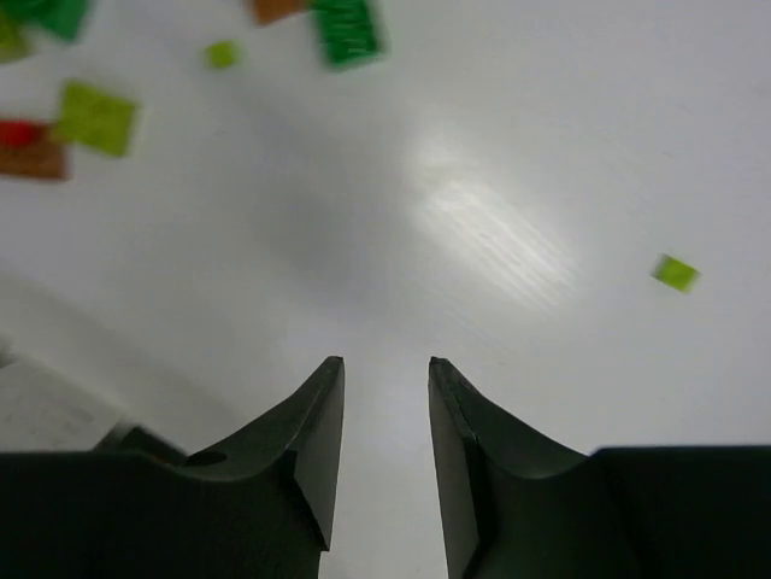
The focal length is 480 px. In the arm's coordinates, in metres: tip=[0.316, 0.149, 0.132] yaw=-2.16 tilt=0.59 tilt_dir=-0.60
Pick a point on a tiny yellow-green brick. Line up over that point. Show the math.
Tiny yellow-green brick: pixel (223, 53)
Where the gripper would land: (386, 265)
Error right in the picture ≈ -0.087 m
Error up in the picture ≈ 0.119 m
Picture right, in the arm's axes = (cos(yaw), sin(yaw)) = (cos(-2.16), sin(-2.16)) = (-0.556, -0.831)
Picture up, in the arm's axes = (-sin(yaw), cos(yaw)) = (0.831, -0.556)
Move = error right · picture right + error up · picture up = -0.087 · (-0.556, -0.831) + 0.119 · (0.831, -0.556) = (0.147, 0.006) m
Goal = tip + move = (0.316, 0.149) + (0.147, 0.006) = (0.463, 0.155) m
Length of the move = √(0.147² + 0.006²) = 0.147 m
Lined up before moving (within 0.02 m)? 0.147 ≥ 0.02, so no
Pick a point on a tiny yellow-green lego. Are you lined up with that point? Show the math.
Tiny yellow-green lego: pixel (98, 120)
Where the gripper would land: (386, 265)
Error right in the picture ≈ -0.152 m
Error up in the picture ≈ 0.085 m
Picture right, in the arm's axes = (cos(yaw), sin(yaw)) = (cos(-2.16), sin(-2.16)) = (-0.556, -0.831)
Picture up, in the arm's axes = (-sin(yaw), cos(yaw)) = (0.831, -0.556)
Move = error right · picture right + error up · picture up = -0.152 · (-0.556, -0.831) + 0.085 · (0.831, -0.556) = (0.155, 0.079) m
Goal = tip + move = (0.316, 0.149) + (0.155, 0.079) = (0.471, 0.228) m
Length of the move = √(0.155² + 0.079²) = 0.174 m
Lined up (within 0.02 m)? 0.174 ≥ 0.02, so no
